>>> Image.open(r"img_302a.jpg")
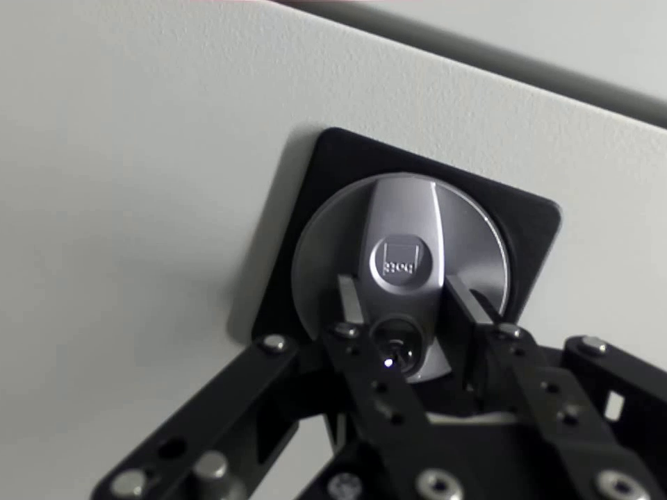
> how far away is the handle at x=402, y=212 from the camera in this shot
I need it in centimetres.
Around 16.2 centimetres
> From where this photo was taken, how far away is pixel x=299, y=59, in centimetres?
Around 16.7 centimetres
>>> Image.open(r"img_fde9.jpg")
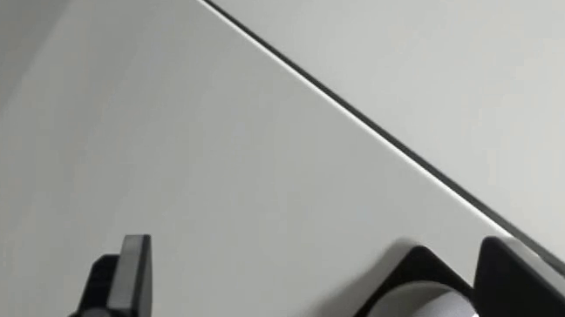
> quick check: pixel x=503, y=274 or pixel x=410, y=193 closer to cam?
Pixel x=503, y=274
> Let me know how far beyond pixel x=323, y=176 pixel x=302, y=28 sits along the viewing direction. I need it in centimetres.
Around 17.5 centimetres
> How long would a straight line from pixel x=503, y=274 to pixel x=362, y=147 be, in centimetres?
Around 24.1 centimetres
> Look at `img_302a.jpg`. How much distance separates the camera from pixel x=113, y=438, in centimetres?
Around 19.5 centimetres
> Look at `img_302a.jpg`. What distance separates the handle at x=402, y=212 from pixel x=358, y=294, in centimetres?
Around 3.2 centimetres
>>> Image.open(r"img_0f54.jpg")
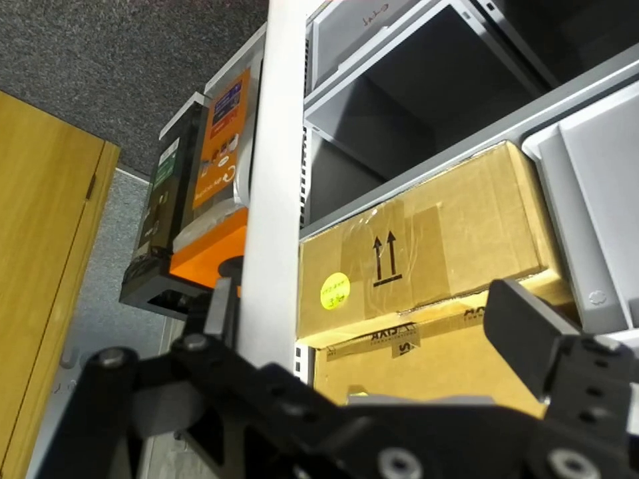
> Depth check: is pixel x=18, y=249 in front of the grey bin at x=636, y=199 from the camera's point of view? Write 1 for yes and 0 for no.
0
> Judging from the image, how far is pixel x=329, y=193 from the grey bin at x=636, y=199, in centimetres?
Around 62.0 centimetres
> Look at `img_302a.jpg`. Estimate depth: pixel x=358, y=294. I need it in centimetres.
Around 15.6 centimetres
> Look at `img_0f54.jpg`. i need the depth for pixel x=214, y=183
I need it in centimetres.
Around 111.2 centimetres
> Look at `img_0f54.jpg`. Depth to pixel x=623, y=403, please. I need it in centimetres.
Around 9.2 centimetres
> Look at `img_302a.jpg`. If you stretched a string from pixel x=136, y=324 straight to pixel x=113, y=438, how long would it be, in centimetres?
Around 5.2 centimetres
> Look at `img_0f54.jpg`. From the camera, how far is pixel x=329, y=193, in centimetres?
Around 104.2 centimetres
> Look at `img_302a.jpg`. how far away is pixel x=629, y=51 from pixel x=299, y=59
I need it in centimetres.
Around 10.9 centimetres
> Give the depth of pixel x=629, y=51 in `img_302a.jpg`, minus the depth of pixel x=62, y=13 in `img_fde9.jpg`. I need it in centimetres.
-62.8 centimetres
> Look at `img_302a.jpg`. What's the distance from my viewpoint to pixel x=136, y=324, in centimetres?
Around 18.6 centimetres
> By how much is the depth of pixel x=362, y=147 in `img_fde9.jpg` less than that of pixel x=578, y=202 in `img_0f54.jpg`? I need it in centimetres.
14.7 centimetres
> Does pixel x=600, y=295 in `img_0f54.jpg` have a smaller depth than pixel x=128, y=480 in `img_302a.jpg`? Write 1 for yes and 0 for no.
0
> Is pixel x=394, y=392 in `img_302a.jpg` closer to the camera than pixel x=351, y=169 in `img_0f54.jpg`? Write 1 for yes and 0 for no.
1
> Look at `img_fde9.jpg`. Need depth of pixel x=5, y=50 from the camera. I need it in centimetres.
Around 89.9 centimetres
